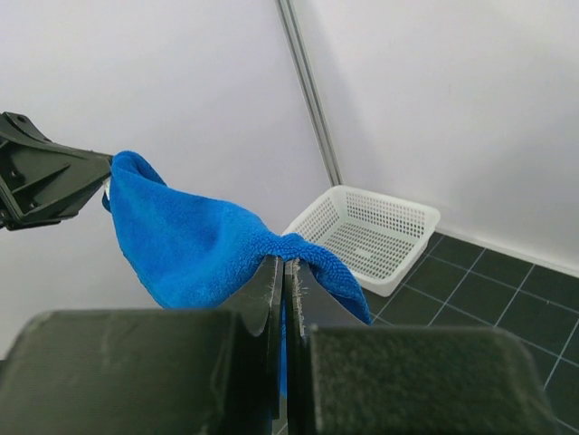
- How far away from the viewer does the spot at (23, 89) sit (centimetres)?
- roughly 58.9 centimetres
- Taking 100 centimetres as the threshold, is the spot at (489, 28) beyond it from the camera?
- no
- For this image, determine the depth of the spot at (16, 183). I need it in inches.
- roughly 11.1 inches
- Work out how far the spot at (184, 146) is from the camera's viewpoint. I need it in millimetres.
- roughly 802 millimetres
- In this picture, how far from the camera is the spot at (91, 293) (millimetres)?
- roughly 751 millimetres
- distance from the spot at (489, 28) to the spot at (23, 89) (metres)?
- roughly 0.791 metres
